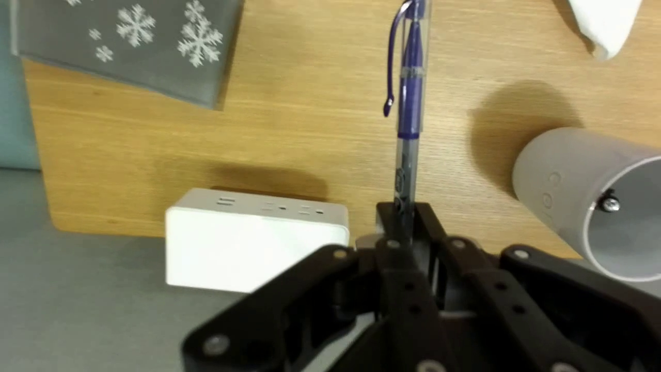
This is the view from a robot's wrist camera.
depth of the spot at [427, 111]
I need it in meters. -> 0.342 meters or so.
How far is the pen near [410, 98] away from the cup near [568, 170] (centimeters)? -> ~19.2 centimeters
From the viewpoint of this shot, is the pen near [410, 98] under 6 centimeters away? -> no
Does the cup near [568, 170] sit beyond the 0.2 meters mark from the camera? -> yes
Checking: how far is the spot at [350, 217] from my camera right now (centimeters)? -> Maybe 37.8 centimeters.
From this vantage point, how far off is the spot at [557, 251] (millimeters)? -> It's roughly 392 millimeters from the lens.
